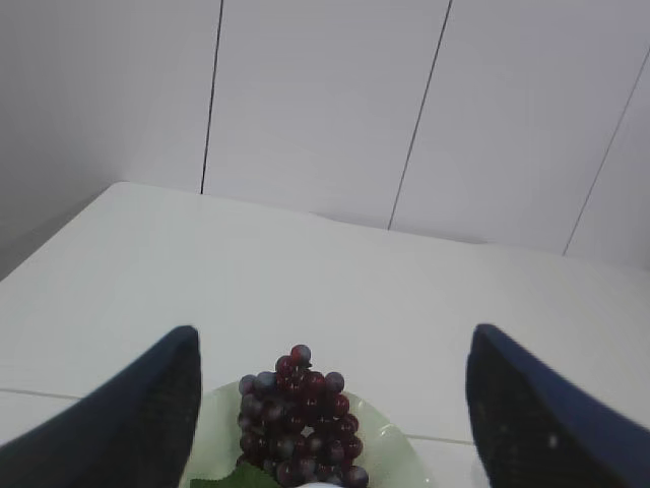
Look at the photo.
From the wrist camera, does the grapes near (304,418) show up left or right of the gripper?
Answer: left
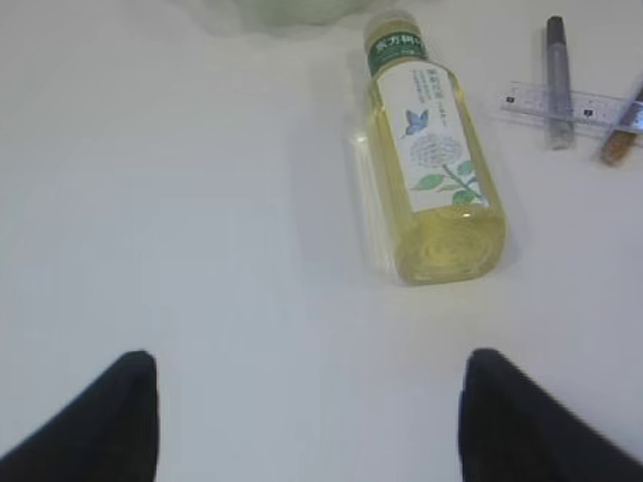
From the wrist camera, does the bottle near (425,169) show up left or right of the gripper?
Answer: right
